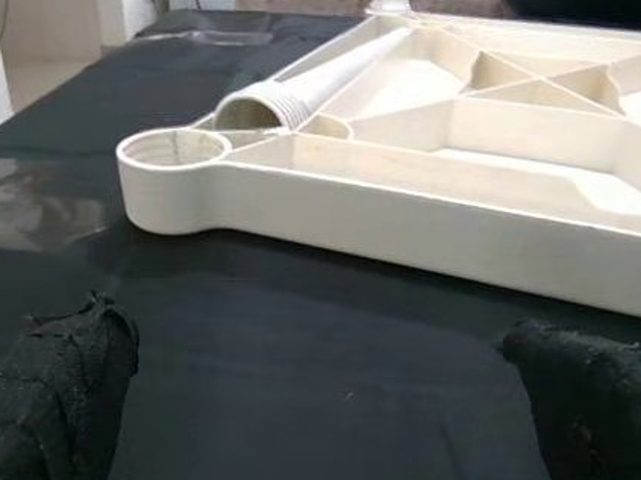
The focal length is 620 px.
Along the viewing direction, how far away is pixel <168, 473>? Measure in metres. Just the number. 0.171
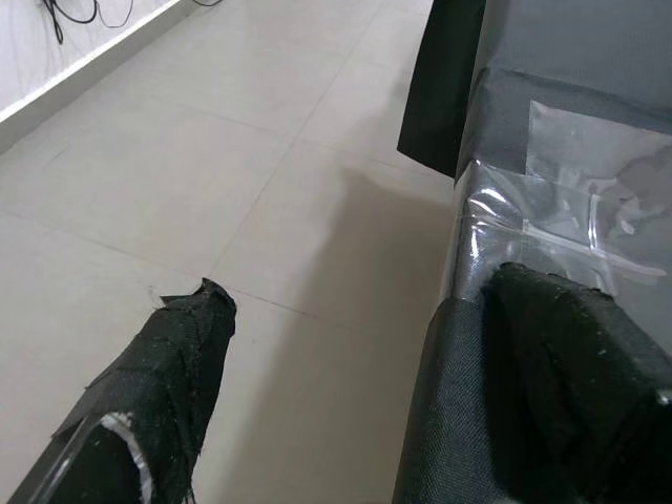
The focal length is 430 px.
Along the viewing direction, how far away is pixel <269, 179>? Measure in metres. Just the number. 1.074
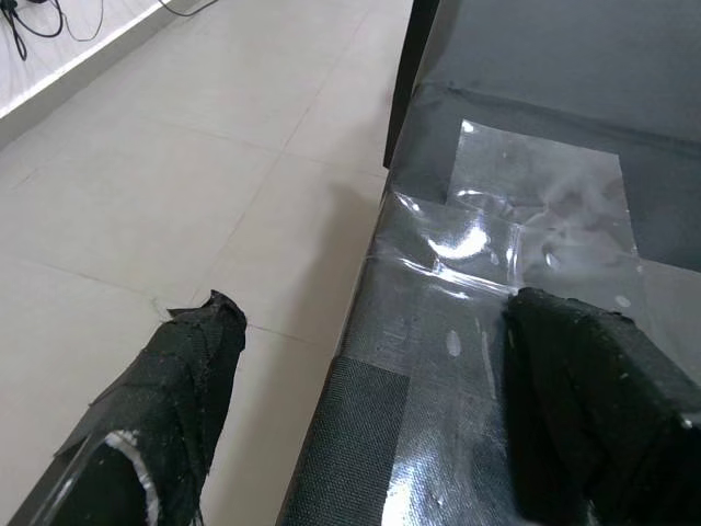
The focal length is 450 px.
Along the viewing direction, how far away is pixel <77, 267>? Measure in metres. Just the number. 0.939
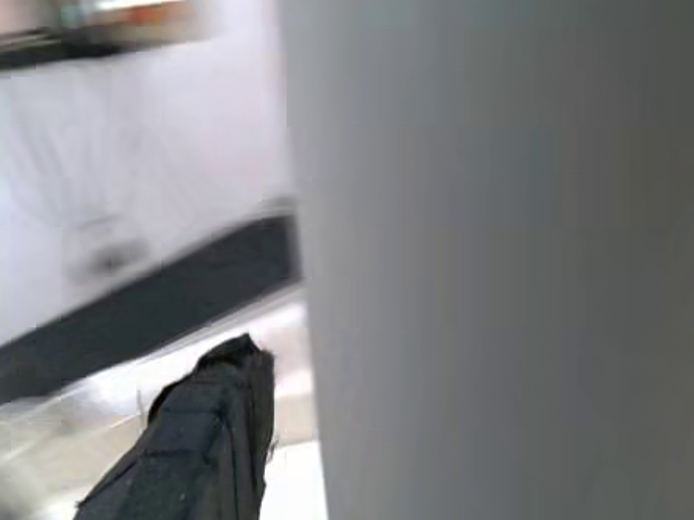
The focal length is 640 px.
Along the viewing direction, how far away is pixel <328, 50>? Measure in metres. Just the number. 0.051
